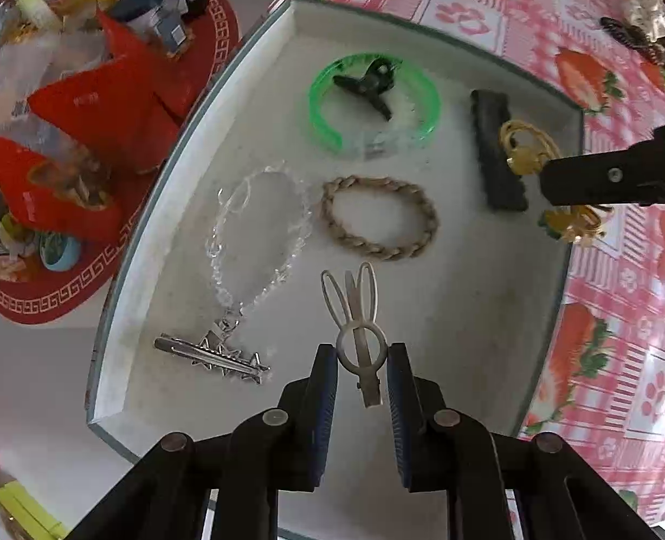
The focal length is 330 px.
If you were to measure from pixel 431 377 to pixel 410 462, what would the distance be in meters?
0.105

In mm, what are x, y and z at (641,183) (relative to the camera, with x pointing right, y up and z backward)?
(97, 28, -69)

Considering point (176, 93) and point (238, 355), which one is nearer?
point (238, 355)

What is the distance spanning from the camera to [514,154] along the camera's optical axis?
12.5 centimetres

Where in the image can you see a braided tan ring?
(380, 218)

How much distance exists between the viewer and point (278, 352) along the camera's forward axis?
16.7 centimetres

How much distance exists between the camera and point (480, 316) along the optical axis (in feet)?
0.547

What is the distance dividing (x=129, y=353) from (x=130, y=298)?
0.037m

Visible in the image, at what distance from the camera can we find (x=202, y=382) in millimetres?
167

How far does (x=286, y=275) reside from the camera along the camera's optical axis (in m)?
0.171

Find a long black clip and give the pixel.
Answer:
(498, 153)

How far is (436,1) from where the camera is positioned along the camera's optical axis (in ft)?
0.680

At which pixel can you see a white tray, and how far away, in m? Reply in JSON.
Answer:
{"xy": [468, 342], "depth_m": 0.165}

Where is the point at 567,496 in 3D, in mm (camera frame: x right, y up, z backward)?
(45, -46, -42)

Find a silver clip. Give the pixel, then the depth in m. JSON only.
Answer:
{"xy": [213, 358], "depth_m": 0.162}

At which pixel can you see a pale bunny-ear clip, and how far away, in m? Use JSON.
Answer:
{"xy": [360, 331], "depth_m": 0.122}

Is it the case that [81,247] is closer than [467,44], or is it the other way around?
[467,44]

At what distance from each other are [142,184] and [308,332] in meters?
0.374

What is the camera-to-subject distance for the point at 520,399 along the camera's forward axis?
0.450ft

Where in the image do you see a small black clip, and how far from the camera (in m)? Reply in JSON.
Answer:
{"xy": [369, 85], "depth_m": 0.170}

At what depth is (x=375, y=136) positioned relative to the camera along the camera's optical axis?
0.177 m

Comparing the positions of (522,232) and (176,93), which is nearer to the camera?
(522,232)

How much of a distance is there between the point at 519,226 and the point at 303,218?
0.124 m
